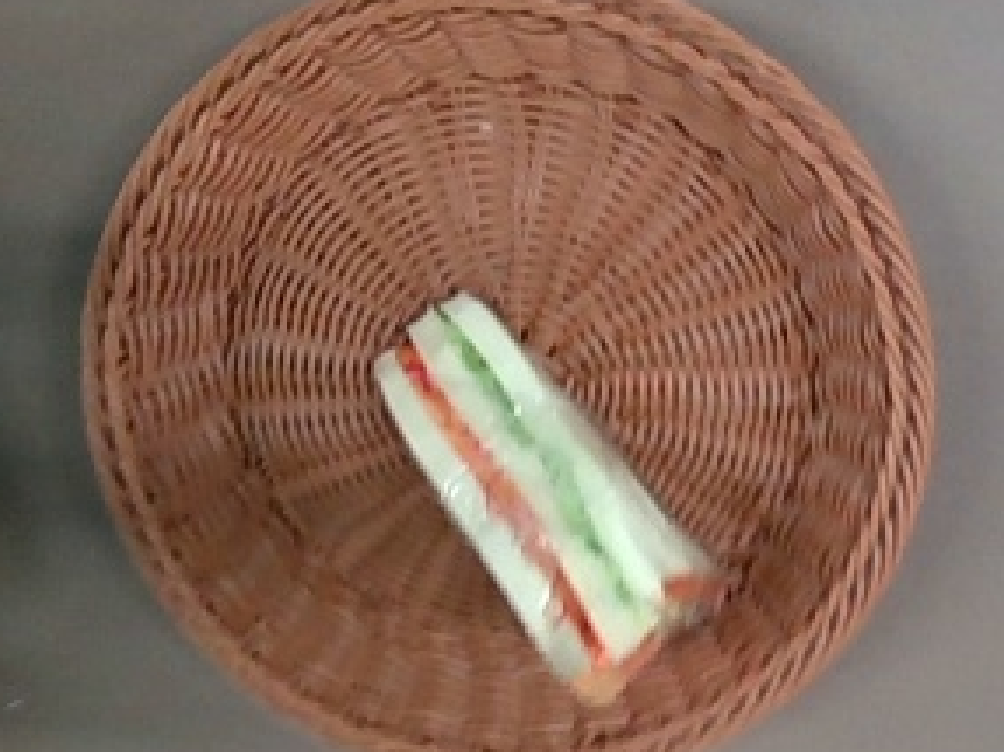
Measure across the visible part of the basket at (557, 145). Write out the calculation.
Physical size ≈ 29.0 cm
Edge pixels: (85, 376), (932, 376)
Size in pixels = 932 - 85 = 847 px
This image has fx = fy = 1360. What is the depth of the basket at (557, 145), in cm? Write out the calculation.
Depth = focal length × physical size / size in pixels = 1360 × 29.0 / 847 = 46.6 cm
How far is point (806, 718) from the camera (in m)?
0.56
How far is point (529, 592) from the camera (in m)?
0.43
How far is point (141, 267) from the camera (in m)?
0.46
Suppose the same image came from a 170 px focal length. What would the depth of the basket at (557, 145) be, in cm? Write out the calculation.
Depth = focal length × physical size / size in pixels = 170 × 29.0 / 847 = 5.8 cm
